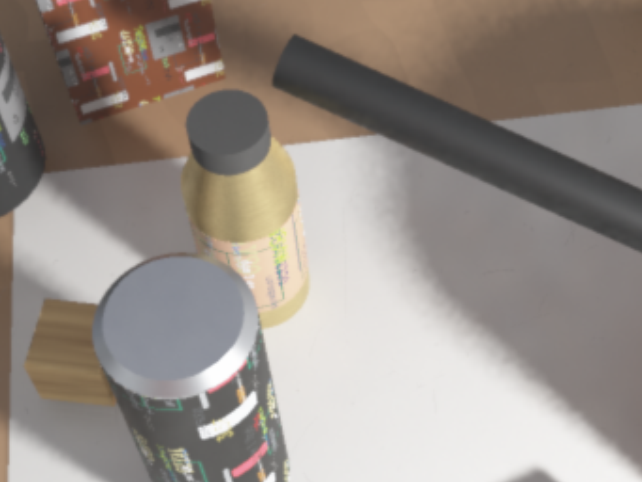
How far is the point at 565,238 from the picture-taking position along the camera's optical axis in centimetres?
59.7

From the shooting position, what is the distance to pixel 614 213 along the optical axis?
0.488m

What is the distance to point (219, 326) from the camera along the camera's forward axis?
431 mm

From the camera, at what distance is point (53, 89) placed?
660 mm

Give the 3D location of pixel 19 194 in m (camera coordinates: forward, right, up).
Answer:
(0.615, -0.134, 0.021)

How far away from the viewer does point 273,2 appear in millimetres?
682

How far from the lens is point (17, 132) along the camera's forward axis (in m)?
0.593

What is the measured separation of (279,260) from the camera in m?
0.543

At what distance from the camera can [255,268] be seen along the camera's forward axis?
540 mm

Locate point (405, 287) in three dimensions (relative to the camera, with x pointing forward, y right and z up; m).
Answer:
(0.589, 0.037, -0.020)

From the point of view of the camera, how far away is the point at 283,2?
2.237 feet
